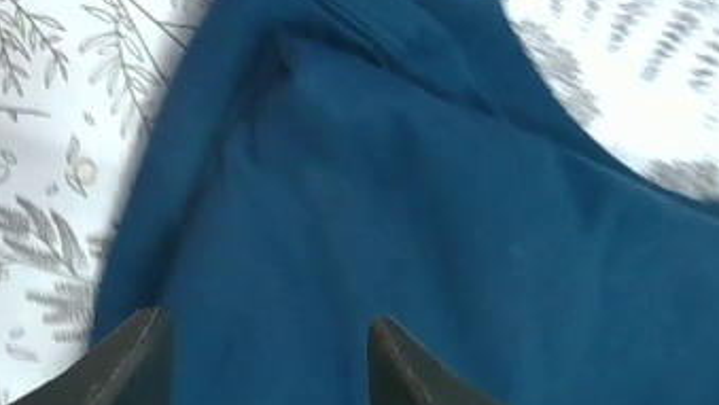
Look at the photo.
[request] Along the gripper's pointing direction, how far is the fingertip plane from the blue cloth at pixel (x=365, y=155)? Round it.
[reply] 8 centimetres from the fingertips.
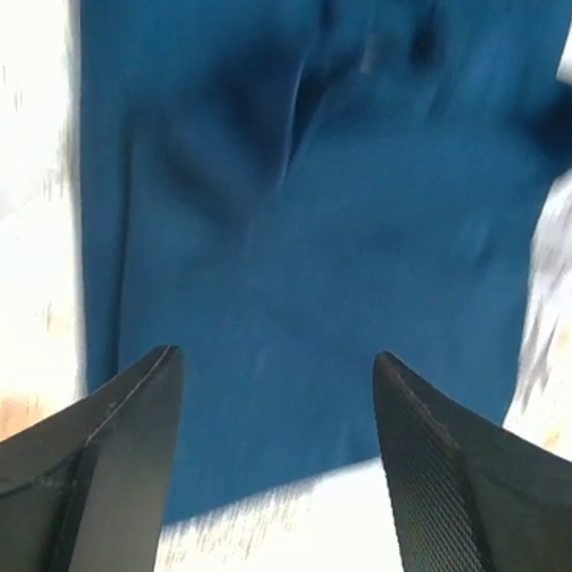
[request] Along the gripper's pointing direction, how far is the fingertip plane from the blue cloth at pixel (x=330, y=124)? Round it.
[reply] 10 centimetres from the fingertips.
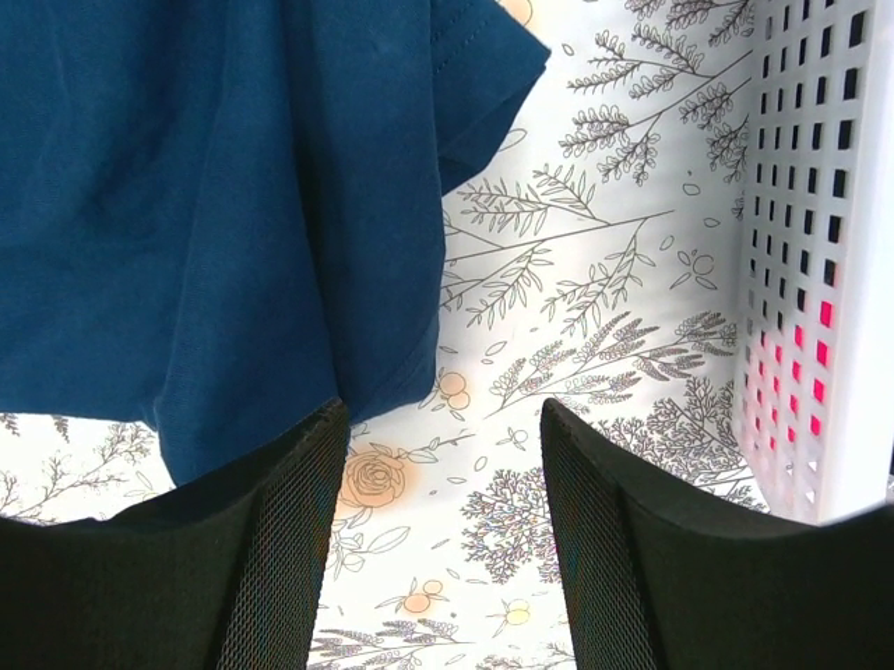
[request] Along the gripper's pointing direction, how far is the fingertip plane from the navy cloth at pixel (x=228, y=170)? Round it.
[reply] 4 centimetres from the fingertips.
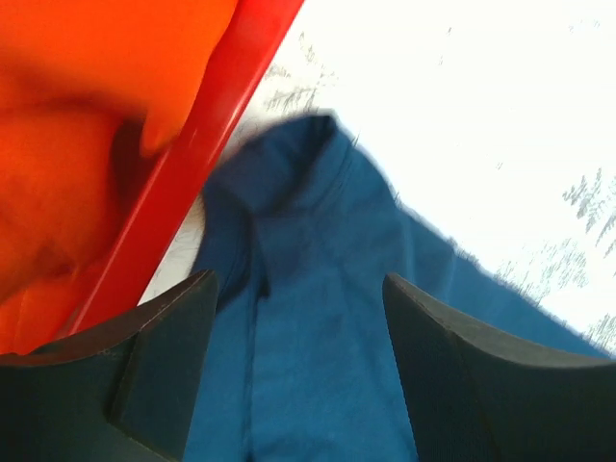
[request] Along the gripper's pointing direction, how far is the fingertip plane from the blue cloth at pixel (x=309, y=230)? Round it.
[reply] 5 centimetres from the fingertips.
